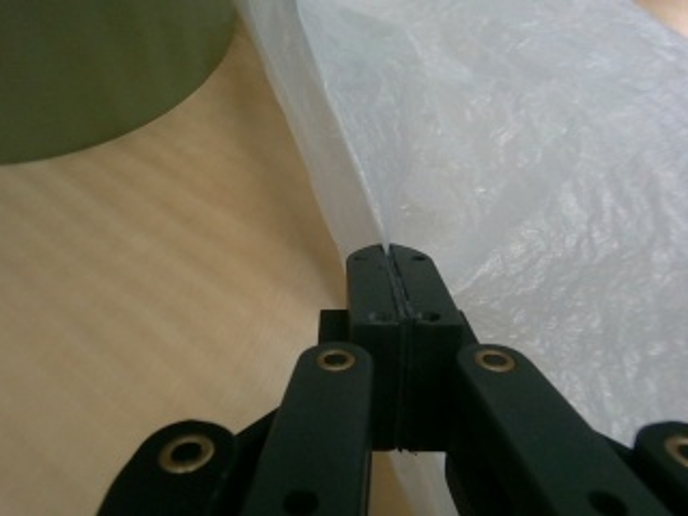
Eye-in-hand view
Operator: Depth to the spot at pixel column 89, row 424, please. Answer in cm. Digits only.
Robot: 11.8
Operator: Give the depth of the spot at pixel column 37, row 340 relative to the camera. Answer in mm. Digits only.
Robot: 129
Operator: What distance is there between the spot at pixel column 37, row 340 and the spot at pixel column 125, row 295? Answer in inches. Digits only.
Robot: 1.0
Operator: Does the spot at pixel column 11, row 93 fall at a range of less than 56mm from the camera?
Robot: No.
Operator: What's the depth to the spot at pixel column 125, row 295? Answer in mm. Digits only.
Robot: 138
